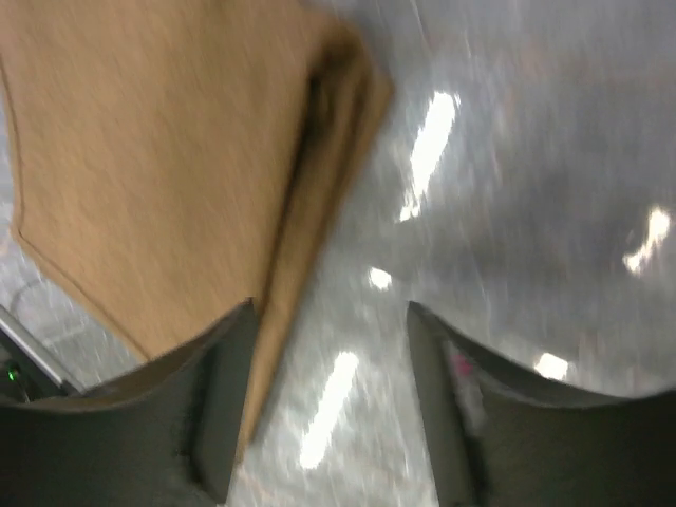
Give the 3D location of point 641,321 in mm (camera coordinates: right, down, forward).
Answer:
(94, 21, 125)

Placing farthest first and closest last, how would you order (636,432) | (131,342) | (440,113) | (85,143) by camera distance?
1. (131,342)
2. (85,143)
3. (440,113)
4. (636,432)

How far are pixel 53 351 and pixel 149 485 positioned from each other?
0.378 m

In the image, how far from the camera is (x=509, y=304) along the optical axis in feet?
0.475

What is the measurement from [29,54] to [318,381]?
26.7cm

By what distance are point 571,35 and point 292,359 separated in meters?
0.172

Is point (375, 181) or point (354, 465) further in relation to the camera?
point (354, 465)

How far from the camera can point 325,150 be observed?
158 mm

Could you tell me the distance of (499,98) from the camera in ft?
0.423

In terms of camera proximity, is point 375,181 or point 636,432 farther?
point 375,181

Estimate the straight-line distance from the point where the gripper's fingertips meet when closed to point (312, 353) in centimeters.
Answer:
5.9

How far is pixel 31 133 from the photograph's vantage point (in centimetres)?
28.2

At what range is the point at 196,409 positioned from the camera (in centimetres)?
8.5

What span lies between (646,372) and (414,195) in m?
0.094

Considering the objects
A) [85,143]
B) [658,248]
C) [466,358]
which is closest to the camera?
[466,358]

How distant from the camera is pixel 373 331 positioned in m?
0.178

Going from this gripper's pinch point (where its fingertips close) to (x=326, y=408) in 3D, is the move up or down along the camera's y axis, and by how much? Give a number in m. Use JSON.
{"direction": "down", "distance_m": 0.056}

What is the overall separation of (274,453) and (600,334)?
185mm

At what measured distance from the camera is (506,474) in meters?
0.064

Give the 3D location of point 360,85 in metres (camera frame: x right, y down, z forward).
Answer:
(0.009, -0.060, 0.146)

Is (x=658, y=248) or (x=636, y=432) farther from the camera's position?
(x=658, y=248)

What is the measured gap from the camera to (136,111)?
0.210 metres

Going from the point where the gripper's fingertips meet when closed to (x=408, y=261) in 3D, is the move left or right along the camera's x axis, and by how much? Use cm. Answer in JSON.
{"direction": "right", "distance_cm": 3.0}

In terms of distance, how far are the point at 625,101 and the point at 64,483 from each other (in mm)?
147

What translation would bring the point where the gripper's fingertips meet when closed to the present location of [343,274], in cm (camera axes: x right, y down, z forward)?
(0.5, -1.2, 2.9)

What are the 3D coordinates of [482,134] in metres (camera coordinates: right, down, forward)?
(0.048, -0.039, 0.134)

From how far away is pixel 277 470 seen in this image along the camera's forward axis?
0.794 feet
